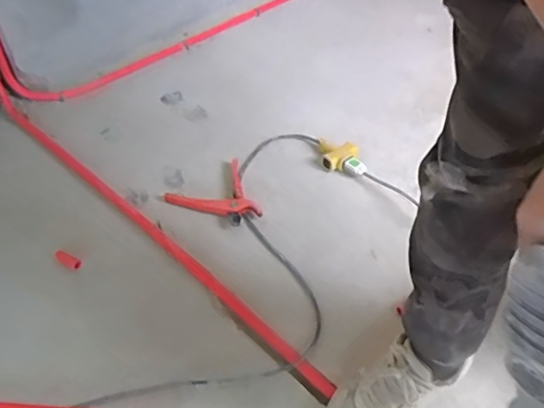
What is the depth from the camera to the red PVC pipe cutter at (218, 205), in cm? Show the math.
Edge pixels: (163, 200), (238, 162)
Actual span across the view ≈ 17.9 cm
Span in the image = √((238 − 163)² + (200 − 162)²) = 84 px
Focal length ≈ 500 px
Depth = focal length × actual span / span in the image = 500 × 17.9 / 84 = 106.5 cm
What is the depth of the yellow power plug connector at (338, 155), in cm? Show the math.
Edge pixels: (318, 148), (358, 148)
Actual span across the view ≈ 9.2 cm
Span in the image = 358 − 318 = 40 px
Depth = focal length × actual span / span in the image = 500 × 9.2 / 40 = 115.0 cm
